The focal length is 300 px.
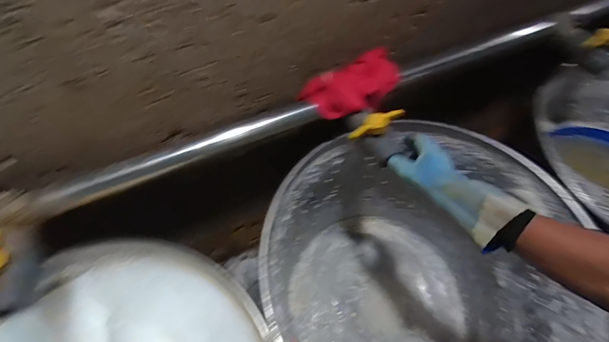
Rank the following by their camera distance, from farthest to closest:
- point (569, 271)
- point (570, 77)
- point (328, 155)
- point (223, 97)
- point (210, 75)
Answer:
1. point (570, 77)
2. point (328, 155)
3. point (223, 97)
4. point (210, 75)
5. point (569, 271)

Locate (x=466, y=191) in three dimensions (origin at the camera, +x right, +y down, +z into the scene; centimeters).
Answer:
(29.2, 3.8, 54.1)

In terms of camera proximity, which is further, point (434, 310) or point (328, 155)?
point (434, 310)

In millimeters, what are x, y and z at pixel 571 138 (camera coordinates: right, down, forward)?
(1085, -131, 1222)

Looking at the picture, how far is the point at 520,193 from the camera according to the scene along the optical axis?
85.3 cm

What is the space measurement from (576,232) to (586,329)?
18.09 inches

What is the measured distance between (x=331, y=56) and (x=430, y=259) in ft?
3.572

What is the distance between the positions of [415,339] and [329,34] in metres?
1.235

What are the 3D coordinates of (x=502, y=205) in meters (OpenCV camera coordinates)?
(0.314, 0.055, 0.477)

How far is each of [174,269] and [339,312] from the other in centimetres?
82.6

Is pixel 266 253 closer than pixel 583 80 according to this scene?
Yes

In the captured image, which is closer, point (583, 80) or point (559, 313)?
point (559, 313)

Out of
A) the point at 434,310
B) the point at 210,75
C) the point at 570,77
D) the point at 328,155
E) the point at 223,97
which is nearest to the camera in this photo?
the point at 210,75

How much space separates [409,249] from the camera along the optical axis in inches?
56.42

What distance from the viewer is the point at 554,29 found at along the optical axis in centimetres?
92.5

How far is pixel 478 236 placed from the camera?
49.5 cm

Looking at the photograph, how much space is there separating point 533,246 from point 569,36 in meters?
0.833

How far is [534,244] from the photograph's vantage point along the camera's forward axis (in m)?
0.443

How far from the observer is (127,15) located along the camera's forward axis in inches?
19.41

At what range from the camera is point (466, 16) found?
1.154 metres

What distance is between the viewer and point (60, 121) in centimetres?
64.6

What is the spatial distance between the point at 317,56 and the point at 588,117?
1.267 metres

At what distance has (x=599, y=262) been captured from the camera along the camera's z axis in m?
0.391
